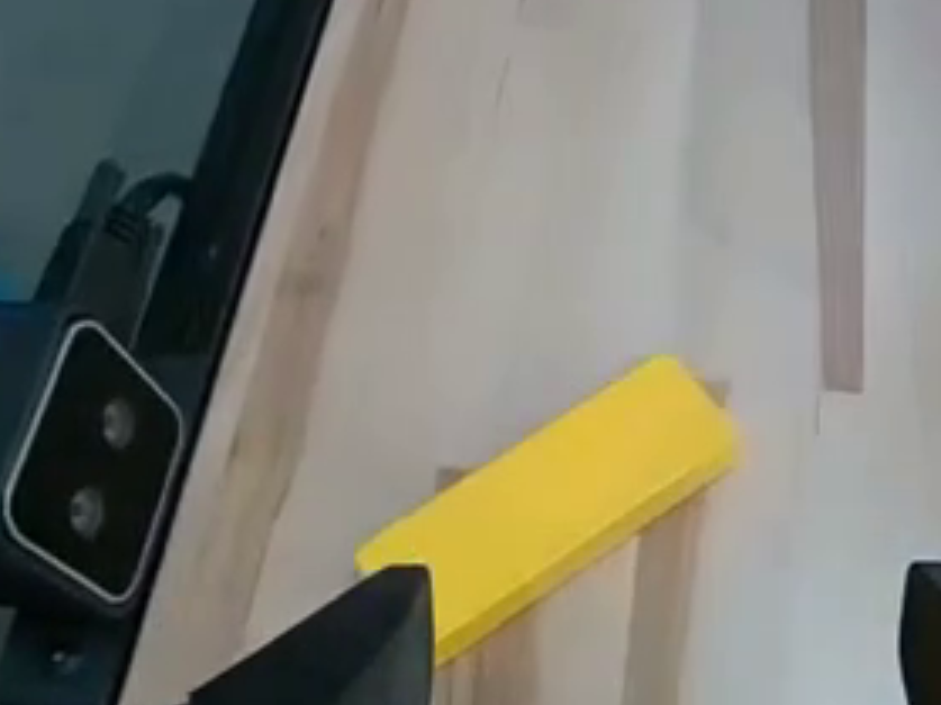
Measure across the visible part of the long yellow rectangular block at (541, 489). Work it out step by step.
Real size ≈ 2.8 cm
Edge pixels: (512, 446), (594, 566)
Size in the image = sqrt((594 - 512)^2 + (566 - 446)^2) = 145 px
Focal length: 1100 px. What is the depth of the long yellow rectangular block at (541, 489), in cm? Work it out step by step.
Distance from the camera = focal length * real size / size in the image = 1100 * 2.8 / 145 = 21.2 cm
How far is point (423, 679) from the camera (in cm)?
9.9
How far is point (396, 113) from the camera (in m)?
0.277
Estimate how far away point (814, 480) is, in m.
0.223
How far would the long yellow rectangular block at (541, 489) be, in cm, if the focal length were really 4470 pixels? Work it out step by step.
Distance from the camera = focal length * real size / size in the image = 4470 * 2.8 / 145 = 86.3 cm
